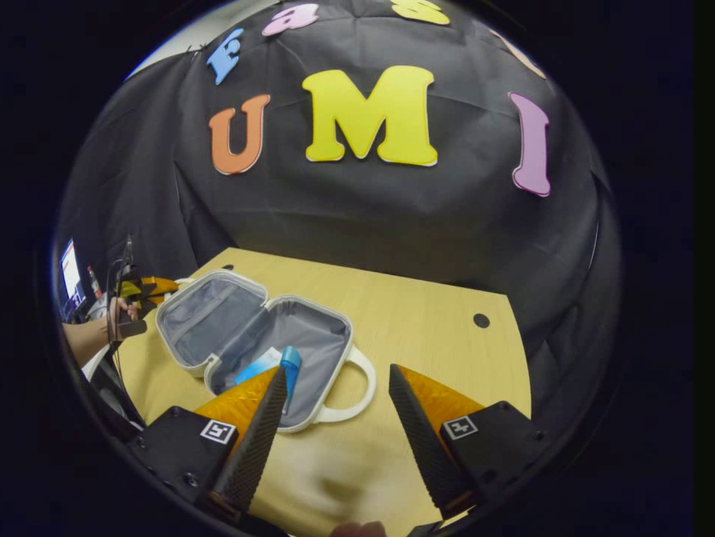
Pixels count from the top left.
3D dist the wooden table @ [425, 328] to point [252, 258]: 60 centimeters.
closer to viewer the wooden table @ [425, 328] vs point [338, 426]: Point [338, 426].
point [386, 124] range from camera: 52 centimeters.
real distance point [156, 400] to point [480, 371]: 68 centimeters.
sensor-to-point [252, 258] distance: 78 centimeters.
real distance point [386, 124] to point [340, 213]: 32 centimeters.
